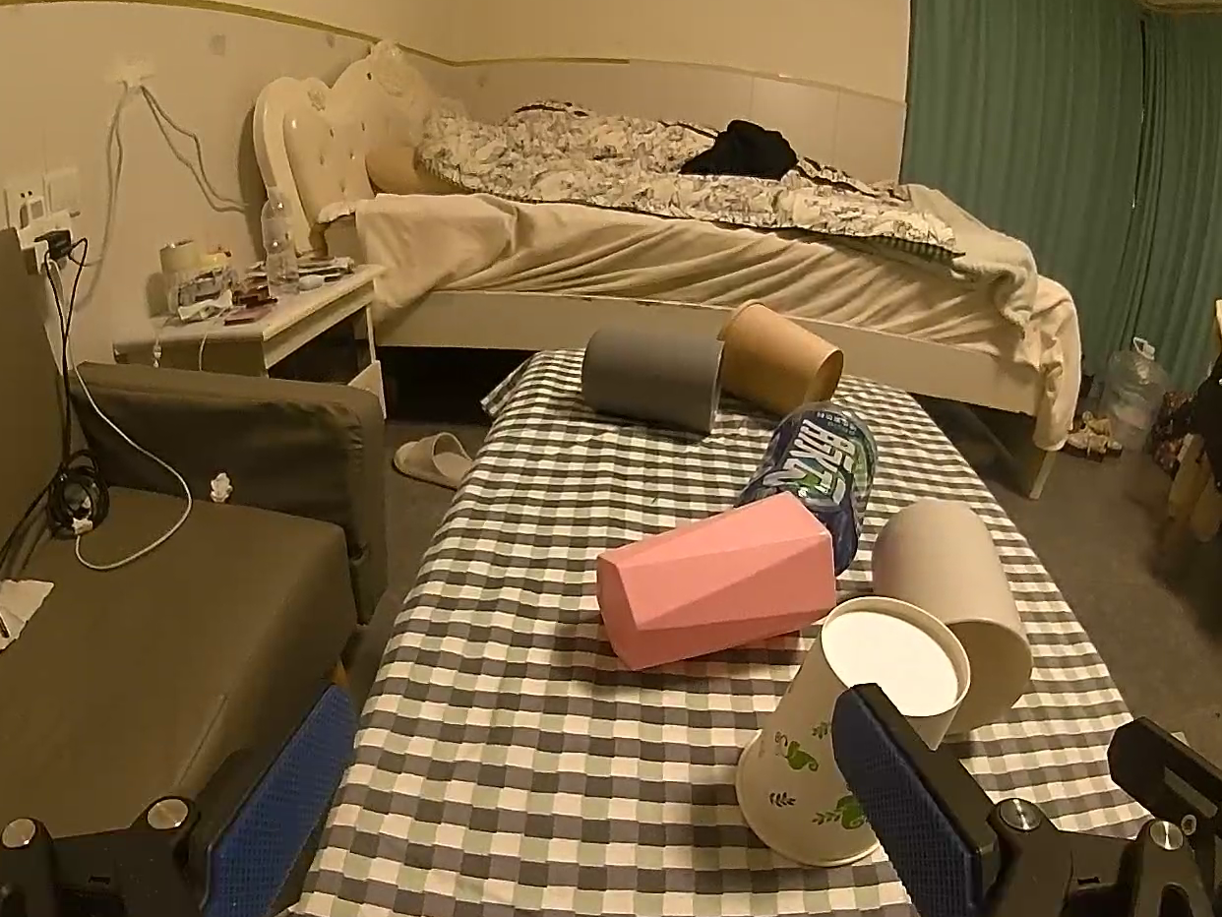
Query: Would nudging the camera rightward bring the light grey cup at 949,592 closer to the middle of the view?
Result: Yes
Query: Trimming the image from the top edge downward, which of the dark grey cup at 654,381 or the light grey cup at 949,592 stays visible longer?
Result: The light grey cup
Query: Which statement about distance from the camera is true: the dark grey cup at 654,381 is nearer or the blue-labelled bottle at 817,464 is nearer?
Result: The blue-labelled bottle is nearer
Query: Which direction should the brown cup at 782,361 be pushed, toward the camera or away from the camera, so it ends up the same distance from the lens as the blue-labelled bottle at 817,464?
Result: Toward the camera
